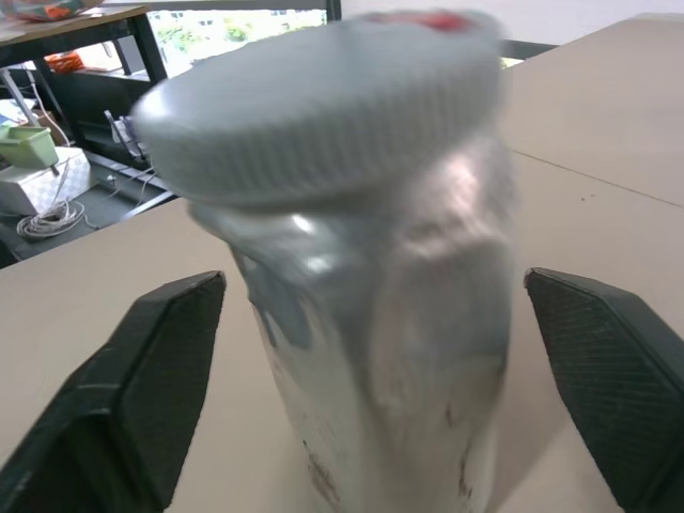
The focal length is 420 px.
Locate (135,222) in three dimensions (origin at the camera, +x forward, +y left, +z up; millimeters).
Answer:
(245, 121, 21)

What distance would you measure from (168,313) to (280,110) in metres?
0.04

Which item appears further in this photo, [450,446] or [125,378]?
[450,446]

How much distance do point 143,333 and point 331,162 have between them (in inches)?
1.60

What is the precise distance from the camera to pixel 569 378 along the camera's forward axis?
0.262 feet

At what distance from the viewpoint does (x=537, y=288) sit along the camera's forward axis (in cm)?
9.3

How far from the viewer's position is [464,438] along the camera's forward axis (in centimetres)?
8.3

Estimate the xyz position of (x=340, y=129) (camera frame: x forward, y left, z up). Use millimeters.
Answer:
(51, 0, 16)

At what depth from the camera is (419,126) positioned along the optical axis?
0.201 ft

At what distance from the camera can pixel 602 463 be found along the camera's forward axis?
0.07m

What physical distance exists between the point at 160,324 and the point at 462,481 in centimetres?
6.7

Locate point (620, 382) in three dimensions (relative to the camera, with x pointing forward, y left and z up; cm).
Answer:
(6.6, -4.4, -2.0)

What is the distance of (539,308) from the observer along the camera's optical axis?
91mm

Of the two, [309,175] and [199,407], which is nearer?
[309,175]

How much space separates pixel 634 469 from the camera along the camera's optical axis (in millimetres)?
63

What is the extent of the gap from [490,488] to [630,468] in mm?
39

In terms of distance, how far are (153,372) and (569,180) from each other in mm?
230

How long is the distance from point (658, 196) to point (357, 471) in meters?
0.22

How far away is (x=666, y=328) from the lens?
0.212ft

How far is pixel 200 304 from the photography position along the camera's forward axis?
8.2 centimetres
